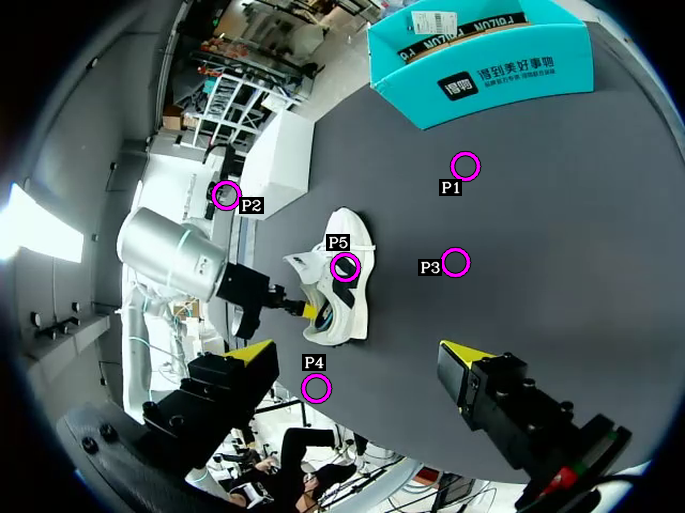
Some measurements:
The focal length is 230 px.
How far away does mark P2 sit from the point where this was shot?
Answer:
3540 millimetres
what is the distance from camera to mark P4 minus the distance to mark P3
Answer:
235 millimetres
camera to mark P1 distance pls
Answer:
331 millimetres
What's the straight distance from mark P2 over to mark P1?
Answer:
4305 millimetres
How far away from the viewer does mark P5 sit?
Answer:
440 millimetres
